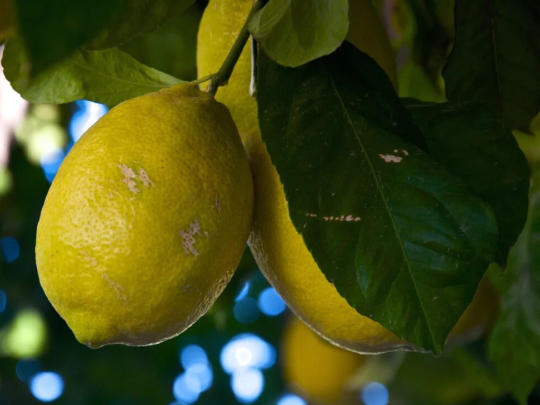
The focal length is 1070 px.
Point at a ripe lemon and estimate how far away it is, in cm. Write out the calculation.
Pixel: (145, 218)
Edges: (87, 344), (203, 92)
Apparent span = √((203 − 87)² + (344 − 92)²) = 277 px
Physical span ≈ 8.7 cm
Distance = focal length × physical span ÷ apparent span = 1070 × 8.7 ÷ 277 = 33.6 cm
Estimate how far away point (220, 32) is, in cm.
38.8
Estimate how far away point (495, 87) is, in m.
0.409
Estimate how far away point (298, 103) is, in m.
0.333
